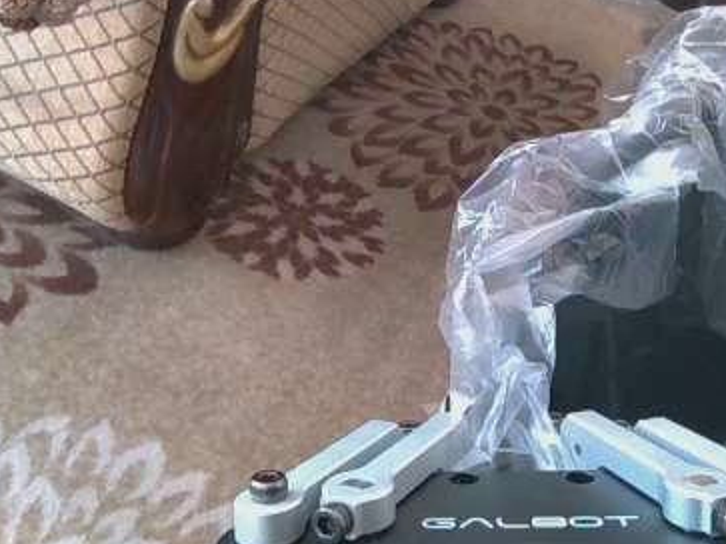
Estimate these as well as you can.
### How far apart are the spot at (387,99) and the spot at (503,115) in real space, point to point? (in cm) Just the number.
18.3

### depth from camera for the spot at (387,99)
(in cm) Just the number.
115.6

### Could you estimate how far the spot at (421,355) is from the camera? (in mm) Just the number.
836

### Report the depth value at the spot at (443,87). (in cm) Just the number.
121.0

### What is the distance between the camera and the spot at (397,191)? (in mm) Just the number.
1013

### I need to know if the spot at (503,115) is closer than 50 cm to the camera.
no

